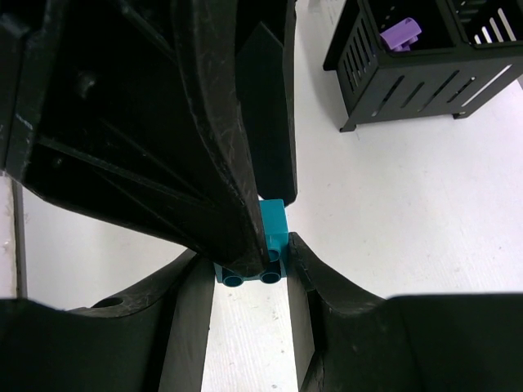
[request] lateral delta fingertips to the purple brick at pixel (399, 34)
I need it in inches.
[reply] Estimate: 5.5 inches right.
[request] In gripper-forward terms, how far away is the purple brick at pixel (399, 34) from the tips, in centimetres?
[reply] The purple brick at pixel (399, 34): 23.8 centimetres.
